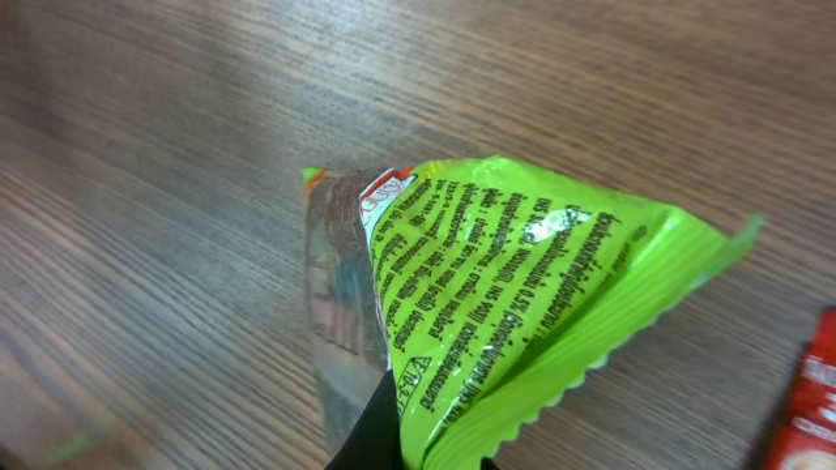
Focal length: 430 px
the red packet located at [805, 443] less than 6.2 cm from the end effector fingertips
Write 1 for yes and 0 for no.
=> 0
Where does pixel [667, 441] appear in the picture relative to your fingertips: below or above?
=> below
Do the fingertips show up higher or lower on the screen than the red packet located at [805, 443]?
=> higher
